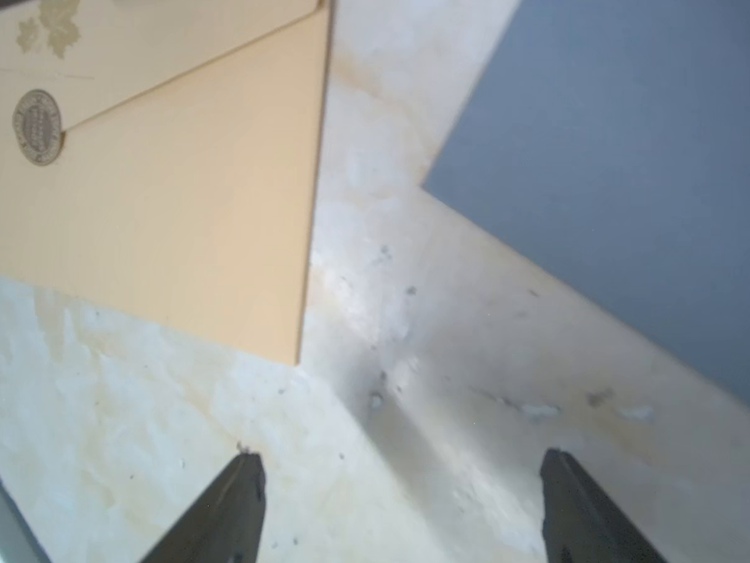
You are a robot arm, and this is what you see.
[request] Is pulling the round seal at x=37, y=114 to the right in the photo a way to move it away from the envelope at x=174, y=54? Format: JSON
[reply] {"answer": "no"}
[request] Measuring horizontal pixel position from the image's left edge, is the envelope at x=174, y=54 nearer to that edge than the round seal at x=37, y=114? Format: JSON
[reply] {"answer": "no"}
